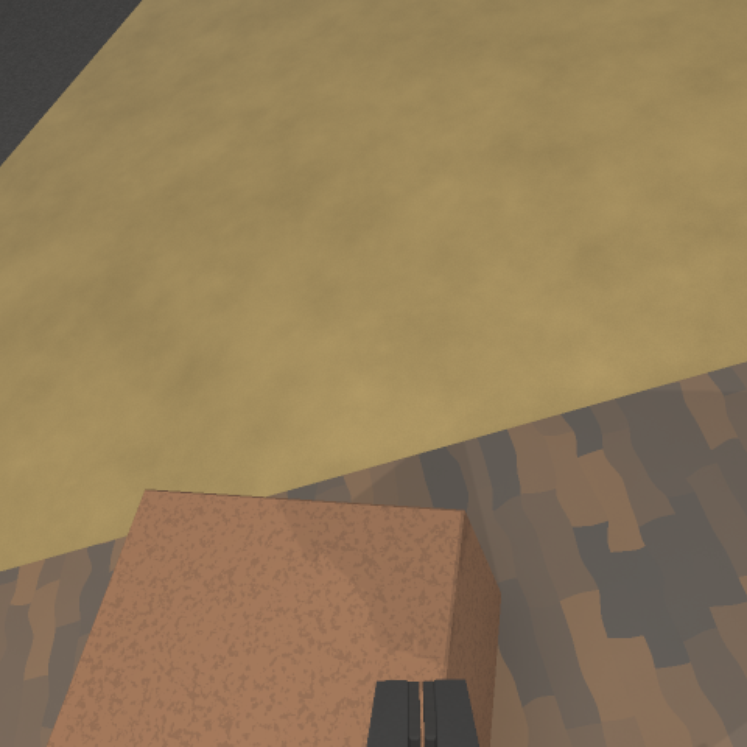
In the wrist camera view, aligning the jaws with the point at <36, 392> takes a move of 8.8 inches left and 0.4 inches up.
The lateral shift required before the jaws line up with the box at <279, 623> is 1.5 inches left.
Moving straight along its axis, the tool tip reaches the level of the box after 1.3 inches.
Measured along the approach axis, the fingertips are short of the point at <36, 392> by 9.7 inches.
